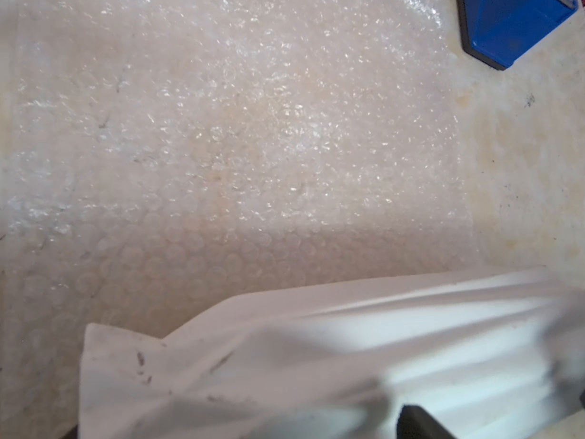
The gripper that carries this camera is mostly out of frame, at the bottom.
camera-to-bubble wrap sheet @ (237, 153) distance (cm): 18.1
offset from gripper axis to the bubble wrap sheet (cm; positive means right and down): [-1.0, -4.8]
